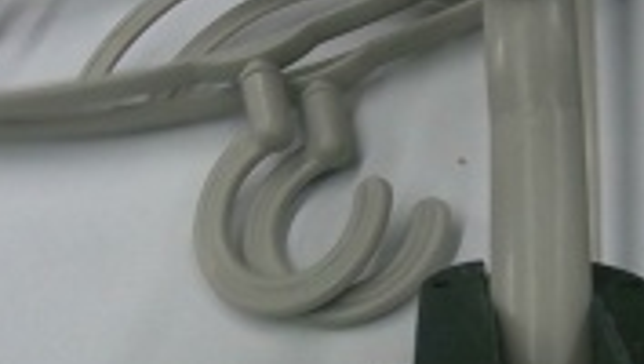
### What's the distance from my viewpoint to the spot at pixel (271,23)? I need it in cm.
30.9 cm.

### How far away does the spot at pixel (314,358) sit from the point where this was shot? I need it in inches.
8.8 in.

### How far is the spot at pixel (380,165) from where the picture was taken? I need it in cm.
25.5 cm.

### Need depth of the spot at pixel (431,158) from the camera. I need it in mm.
251 mm.

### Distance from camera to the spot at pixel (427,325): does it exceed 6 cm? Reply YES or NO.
YES.

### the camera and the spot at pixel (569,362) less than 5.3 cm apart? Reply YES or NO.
NO.

